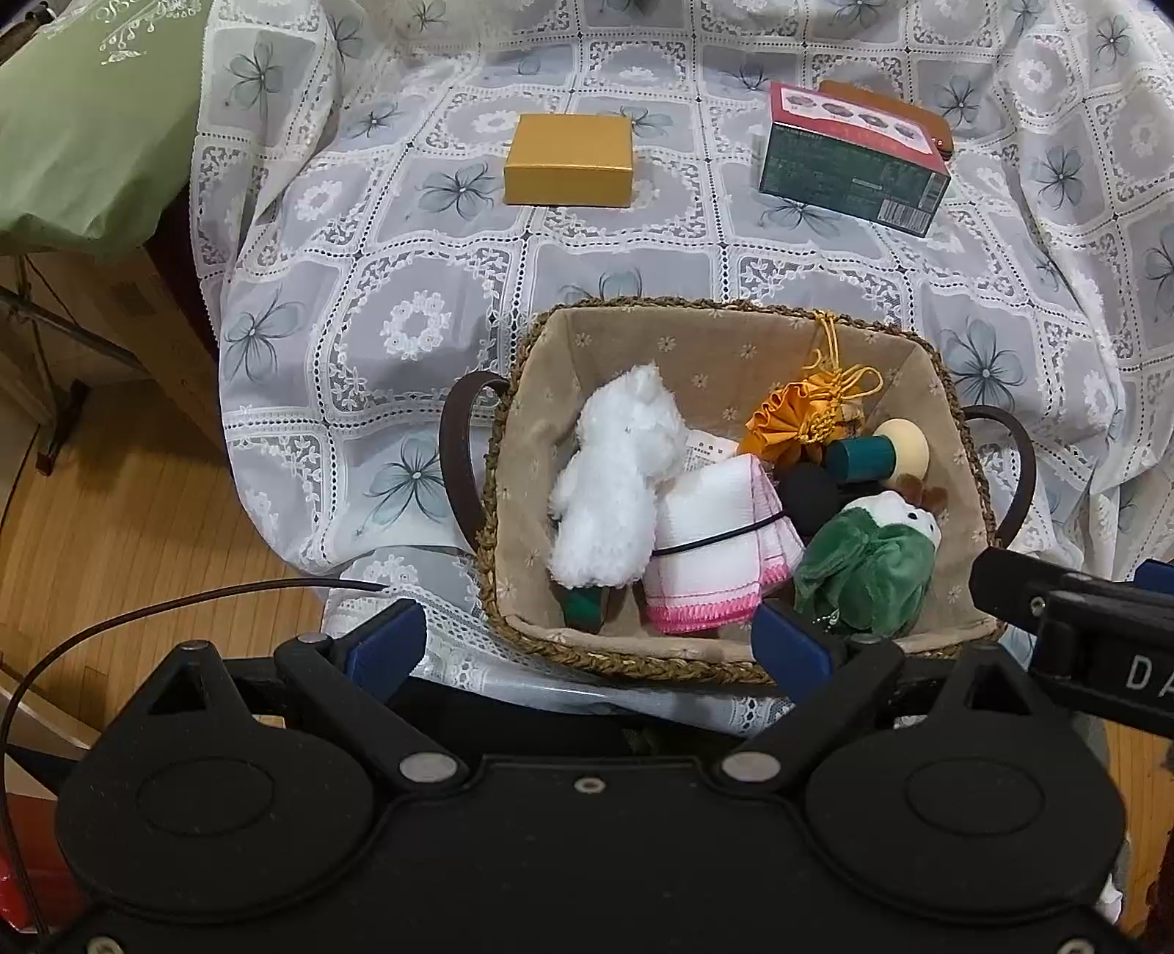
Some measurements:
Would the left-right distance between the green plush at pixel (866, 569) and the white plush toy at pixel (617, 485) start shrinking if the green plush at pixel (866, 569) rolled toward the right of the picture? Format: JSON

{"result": "no"}

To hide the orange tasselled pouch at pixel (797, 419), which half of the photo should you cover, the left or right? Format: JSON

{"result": "right"}

